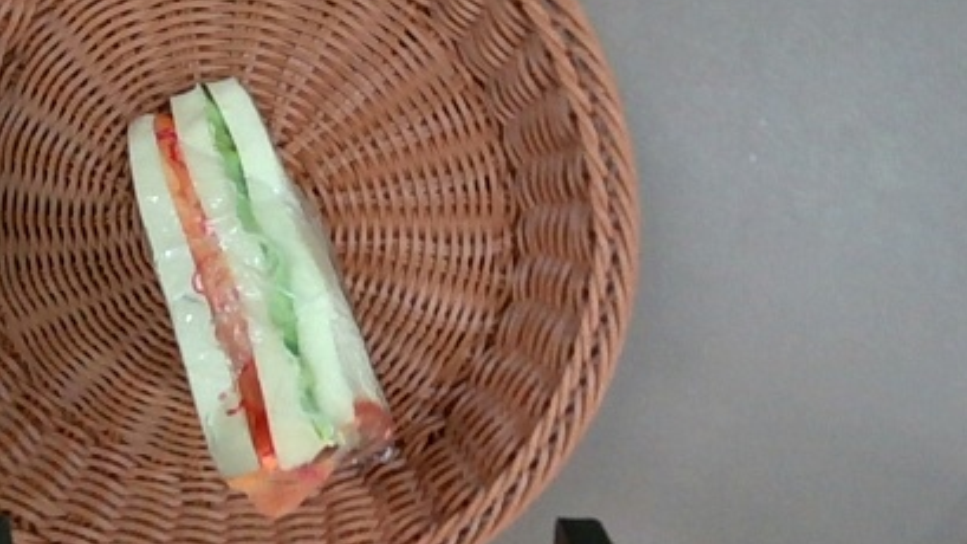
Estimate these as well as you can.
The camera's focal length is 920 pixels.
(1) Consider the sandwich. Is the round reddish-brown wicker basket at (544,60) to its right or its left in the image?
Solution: right
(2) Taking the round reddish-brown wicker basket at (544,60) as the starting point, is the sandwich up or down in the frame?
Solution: down
